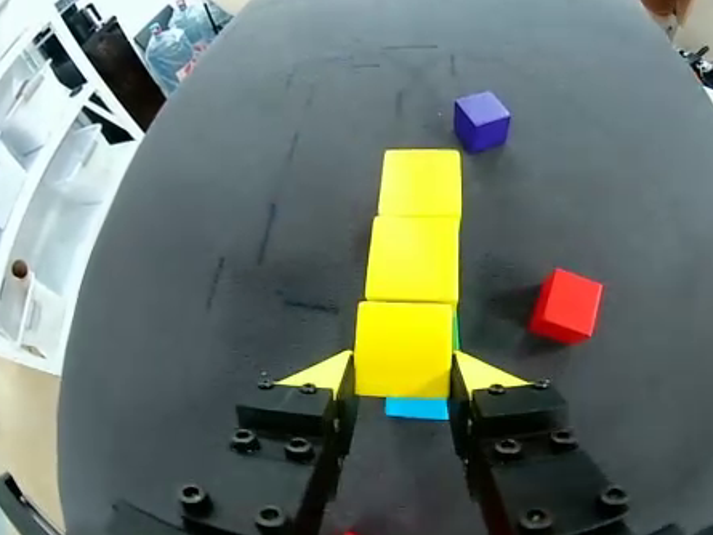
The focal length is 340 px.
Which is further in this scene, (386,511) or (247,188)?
(247,188)

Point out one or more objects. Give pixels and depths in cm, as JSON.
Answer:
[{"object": "yellow cube", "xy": [406, 346], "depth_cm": 10.3}]

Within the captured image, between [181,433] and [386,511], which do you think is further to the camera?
[181,433]

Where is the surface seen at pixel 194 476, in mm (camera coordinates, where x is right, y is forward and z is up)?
(-117, 184, -148)

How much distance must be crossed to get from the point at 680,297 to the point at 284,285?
0.277 m

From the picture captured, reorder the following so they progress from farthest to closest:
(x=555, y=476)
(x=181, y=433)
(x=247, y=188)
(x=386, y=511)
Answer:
(x=247, y=188), (x=181, y=433), (x=386, y=511), (x=555, y=476)

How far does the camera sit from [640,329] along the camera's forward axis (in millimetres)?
157

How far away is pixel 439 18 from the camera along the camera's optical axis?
30.6 centimetres

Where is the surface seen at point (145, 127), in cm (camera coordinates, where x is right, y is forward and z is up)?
(-121.4, 149.9, 72.3)

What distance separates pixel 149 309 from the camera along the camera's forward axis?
0.236m

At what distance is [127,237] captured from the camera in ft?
0.887

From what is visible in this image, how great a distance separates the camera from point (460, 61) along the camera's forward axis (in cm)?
26.9

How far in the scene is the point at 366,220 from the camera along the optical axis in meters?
0.225

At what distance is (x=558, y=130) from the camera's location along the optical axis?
220 mm

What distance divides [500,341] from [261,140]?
24.7 centimetres

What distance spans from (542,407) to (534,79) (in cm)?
29.9

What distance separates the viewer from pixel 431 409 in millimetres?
149

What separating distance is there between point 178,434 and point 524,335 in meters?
0.240
